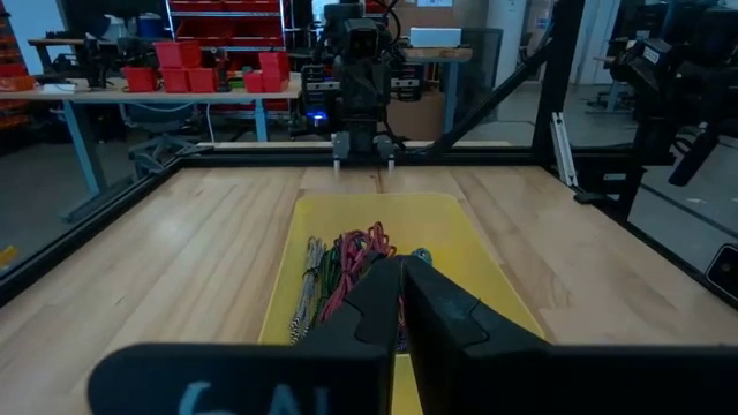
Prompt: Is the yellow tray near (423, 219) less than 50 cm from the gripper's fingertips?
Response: Yes.

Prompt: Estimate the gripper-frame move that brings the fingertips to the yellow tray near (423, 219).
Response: Right: 5.3 cm, down: 11.1 cm and forward: 33.1 cm.

